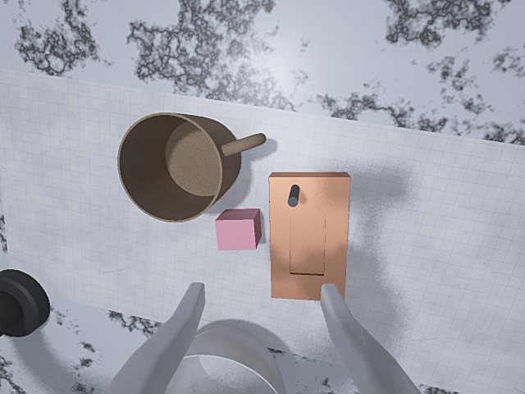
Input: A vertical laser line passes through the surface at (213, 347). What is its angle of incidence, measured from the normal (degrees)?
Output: 84°
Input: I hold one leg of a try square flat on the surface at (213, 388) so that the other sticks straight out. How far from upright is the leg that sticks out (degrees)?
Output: 55°
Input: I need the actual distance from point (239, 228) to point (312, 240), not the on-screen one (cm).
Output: 7.2 cm
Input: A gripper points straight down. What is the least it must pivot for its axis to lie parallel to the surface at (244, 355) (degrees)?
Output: 6°
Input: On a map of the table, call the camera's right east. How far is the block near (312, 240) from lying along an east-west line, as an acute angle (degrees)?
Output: 88°
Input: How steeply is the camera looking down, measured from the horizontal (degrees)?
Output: 73°
